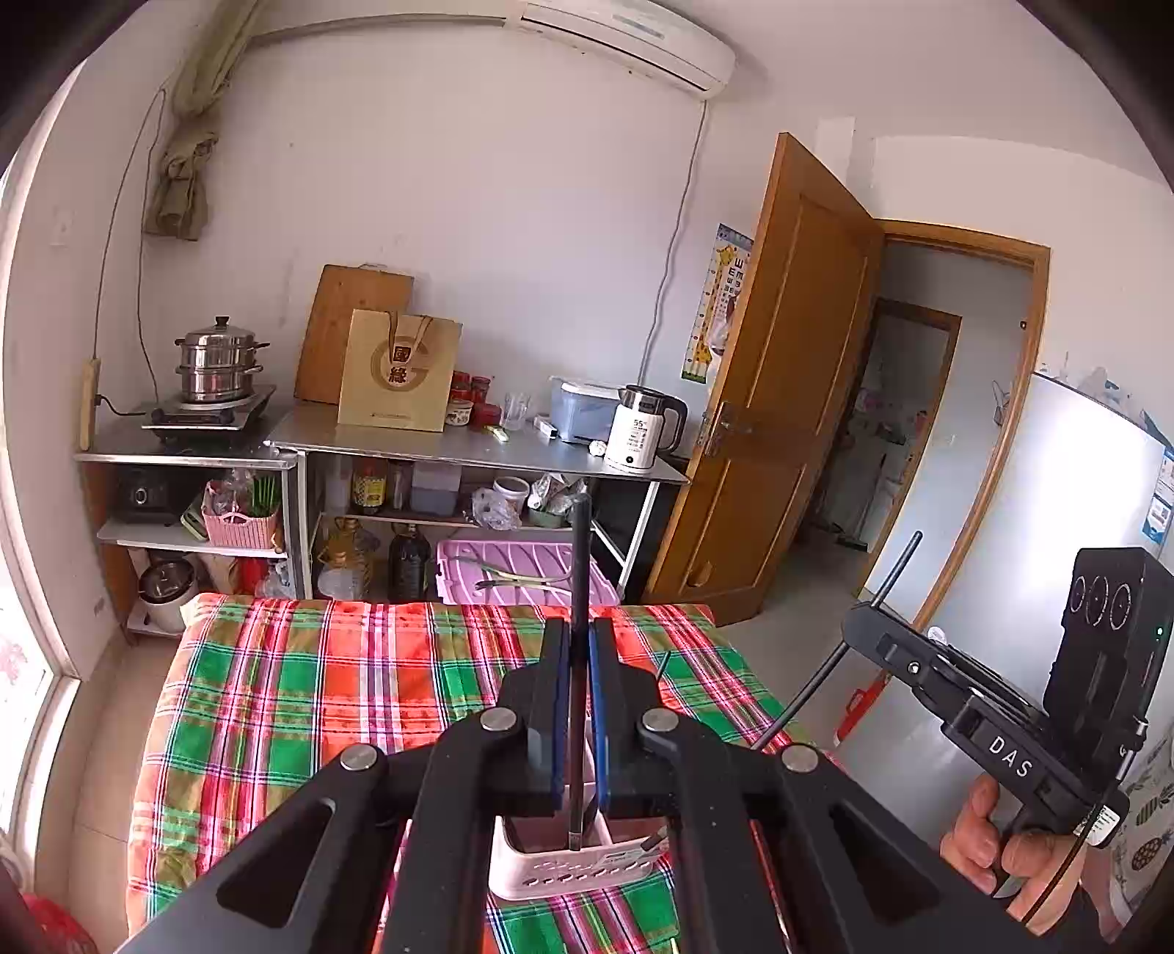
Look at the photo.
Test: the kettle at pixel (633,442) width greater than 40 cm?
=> no
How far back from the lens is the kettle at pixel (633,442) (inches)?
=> roughly 50 in
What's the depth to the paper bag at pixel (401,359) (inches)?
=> roughly 43 in
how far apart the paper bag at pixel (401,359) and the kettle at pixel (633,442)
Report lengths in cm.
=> roughly 69 cm
